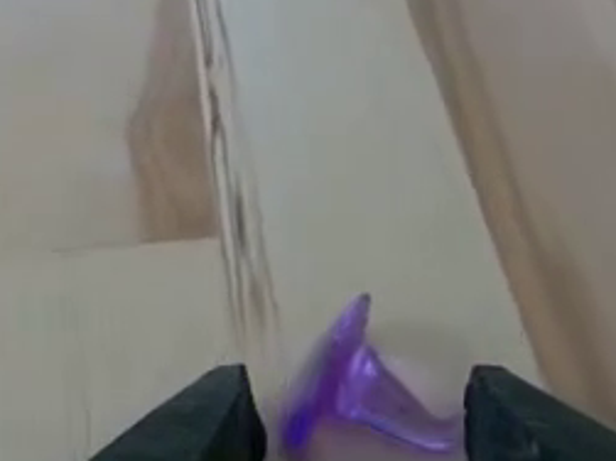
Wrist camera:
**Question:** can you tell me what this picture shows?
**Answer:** a shiny purple object with pointed arms sits between two dark gripper fingers, above a pale wooden-looking surface with brown patches and a rough seam.

**Question:** Depth of the purple trinket seen at (347, 398) from the viewer? [metres]
**Answer:** 0.105

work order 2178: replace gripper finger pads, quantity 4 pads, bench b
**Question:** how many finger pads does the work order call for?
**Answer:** 4 pads

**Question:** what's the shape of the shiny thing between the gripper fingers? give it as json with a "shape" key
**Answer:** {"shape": "branched, with pointed arms"}

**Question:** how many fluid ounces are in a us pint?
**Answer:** 16 fluid ounces

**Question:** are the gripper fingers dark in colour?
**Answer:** yes, both of the gripper fingers are dark.

